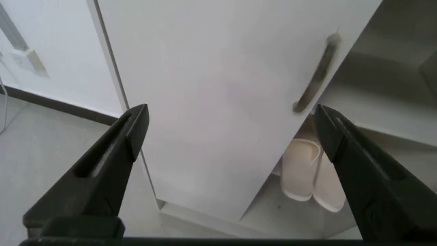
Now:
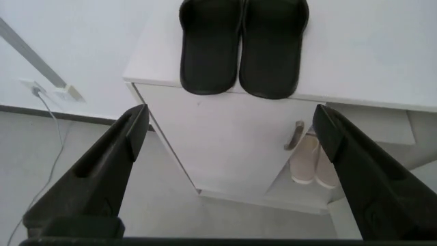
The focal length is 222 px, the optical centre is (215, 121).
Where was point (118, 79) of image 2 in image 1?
[90, 46]
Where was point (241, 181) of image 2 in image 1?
[216, 188]
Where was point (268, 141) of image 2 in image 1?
[268, 93]
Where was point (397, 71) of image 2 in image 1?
out of view
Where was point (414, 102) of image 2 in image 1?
out of view
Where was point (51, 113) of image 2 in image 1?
[3, 87]
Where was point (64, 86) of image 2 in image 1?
[25, 49]
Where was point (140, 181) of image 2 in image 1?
hidden
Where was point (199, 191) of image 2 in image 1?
[162, 205]
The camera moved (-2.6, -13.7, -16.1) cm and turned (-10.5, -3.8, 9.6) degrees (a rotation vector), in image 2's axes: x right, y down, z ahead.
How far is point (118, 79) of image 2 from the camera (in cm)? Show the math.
Same point in image 1: (90, 46)
Lens distortion: small
With the camera's turn undone = (90, 46) rotated by (10.5, 3.8, -9.6) degrees = (86, 24)
Parallax in y = 24 - 79 = -55 px
Pixels from centre = 24 - 121 = -97 px
Depth = (focal length × move down - pixels from centre × move ahead) / parallax = (222 × (-13.7) - (-97) × (-16.1)) / (-55) = (-3041.4 - 1561.7) / (-55) = -4603.1 / (-55) = 83.7 cm
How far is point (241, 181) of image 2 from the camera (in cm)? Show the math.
Same point in image 1: (216, 188)
Lens distortion: small
With the camera's turn undone = (216, 188) rotated by (10.5, 3.8, -9.6) degrees = (238, 144)
Parallax in y = 144 - 181 = -37 px
Pixels from centre = 144 - 121 = 23 px
Depth = (focal length × move down - pixels from centre × move ahead) / parallax = (222 × (-13.7) - 23 × (-16.1)) / (-37) = (-3041.4 - (-370.3)) / (-37) = -2671.1 / (-37) = 72.2 cm
